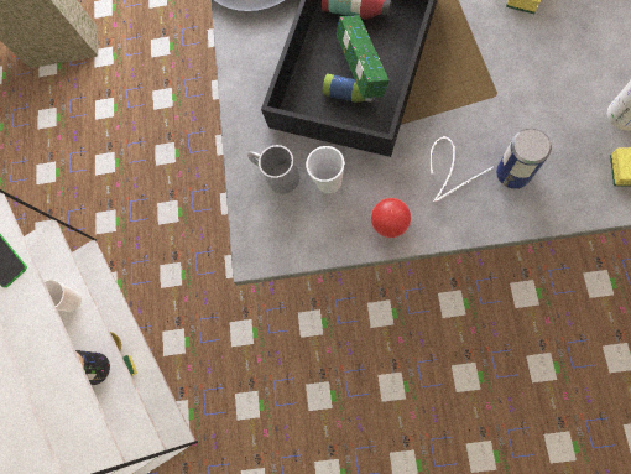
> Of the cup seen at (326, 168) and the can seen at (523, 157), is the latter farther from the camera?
No.
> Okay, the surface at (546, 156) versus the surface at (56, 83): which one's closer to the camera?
The surface at (546, 156).
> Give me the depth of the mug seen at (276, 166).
Roughly 1.042 m.
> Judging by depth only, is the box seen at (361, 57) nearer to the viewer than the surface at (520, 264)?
Yes.
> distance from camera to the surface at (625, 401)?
Roughly 1.483 m.
